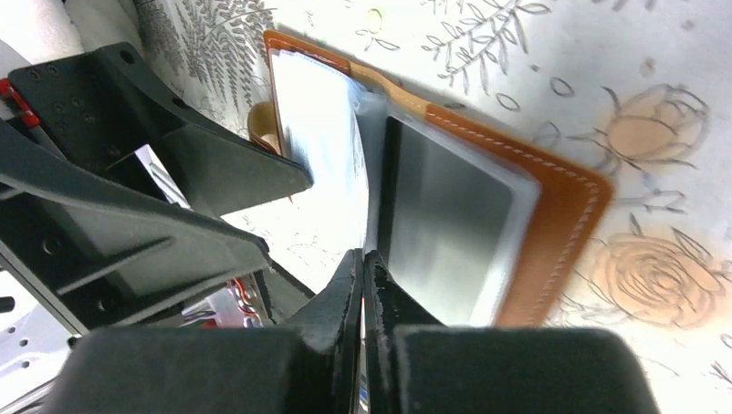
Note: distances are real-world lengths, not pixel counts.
- What is the distance between pixel 705,304 and pixel 88,77, measured point to point? Roughly is fine.
- ~25cm
- what is distance of pixel 88,77 to the camera
Roughly is fine.
- ~19cm
- Camera-to-pixel 41,378 range? Roughly is fine.
- ~34cm
- At what distance from the camera does pixel 308,79 appear? Roughly is fine.
- ~16cm
- Is pixel 457,212 set back farther from the camera than pixel 392,218? True or false?
- False
- Which one is farther, camera-wise: pixel 705,304 or pixel 98,23?
- Pixel 98,23
- Distance from pixel 98,23 to pixel 41,378? Roughly is fine.
- ~30cm
